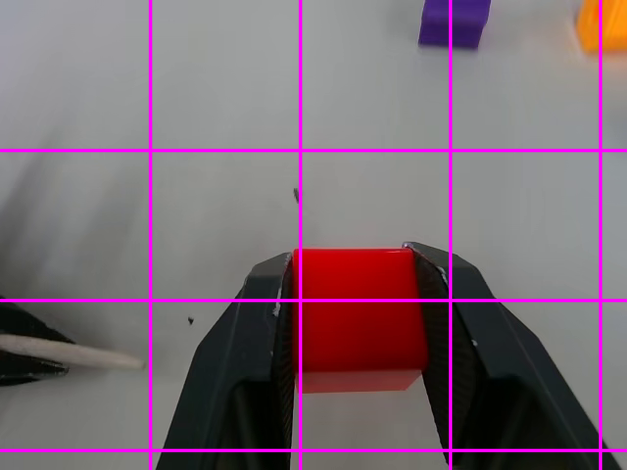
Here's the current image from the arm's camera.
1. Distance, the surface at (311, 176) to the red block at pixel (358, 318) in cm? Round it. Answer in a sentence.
The Euclidean distance from the surface at (311, 176) to the red block at pixel (358, 318) measures 9 centimeters.
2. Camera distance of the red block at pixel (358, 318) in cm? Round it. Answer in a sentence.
From the lens, the red block at pixel (358, 318) is about 8 centimeters away.
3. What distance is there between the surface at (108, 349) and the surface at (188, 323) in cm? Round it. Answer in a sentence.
distance from the surface at (108, 349) to the surface at (188, 323) is roughly 3 centimeters
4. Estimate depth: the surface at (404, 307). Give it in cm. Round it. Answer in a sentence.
In camera coordinates, the surface at (404, 307) has a depth of 8 centimeters.
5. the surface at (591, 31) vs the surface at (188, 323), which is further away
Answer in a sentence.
Looking at the surface at (591, 31) and the surface at (188, 323), the one further back is the surface at (591, 31).
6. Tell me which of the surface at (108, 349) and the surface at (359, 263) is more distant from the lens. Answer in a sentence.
Given the surface at (108, 349) and the surface at (359, 263), the farther one from the lens is the surface at (108, 349).
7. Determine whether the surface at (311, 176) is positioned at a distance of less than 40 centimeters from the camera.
Yes.
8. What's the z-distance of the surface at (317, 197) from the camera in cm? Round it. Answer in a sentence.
Measured from the camera, the surface at (317, 197) is 16 centimeters away.
